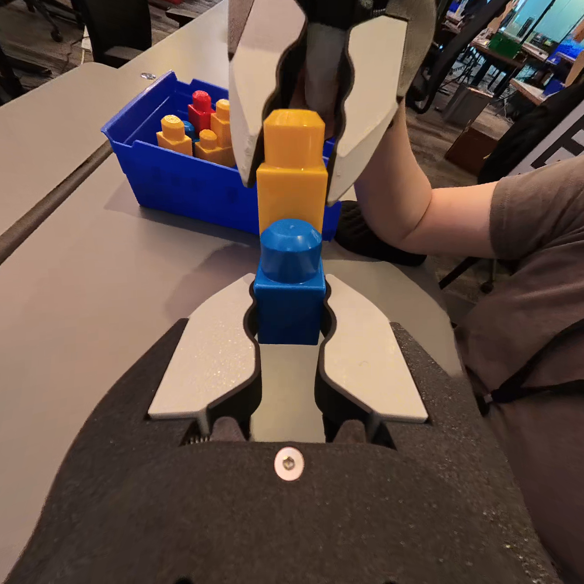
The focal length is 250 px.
Measured in 3D, the distance from pixel (56,40) to pixel (467,330) is 325.6 centimetres.
From the camera's viewpoint, the closer of pixel (261,189) and pixel (90,379) is pixel (261,189).
Of pixel (56,40) and pixel (93,21), the lower depth value goes to pixel (93,21).
Seen from the camera, pixel (561,56) lies at a depth of 351.8 centimetres.
The distance between the camera and pixel (557,357) comes out to 25.2 centimetres.
In this image, the depth of pixel (467,330) is roughly 36.0 centimetres.
Measured point to point, pixel (561,56) and pixel (93,21) are 583.8 centimetres apart.
